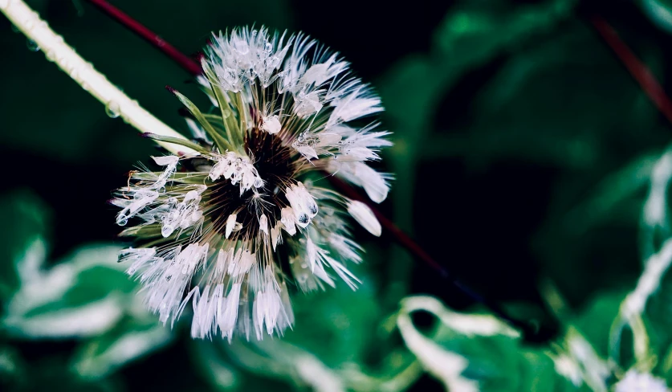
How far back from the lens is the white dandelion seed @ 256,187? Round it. 8 cm.
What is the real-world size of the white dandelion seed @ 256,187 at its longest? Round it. 4 cm.
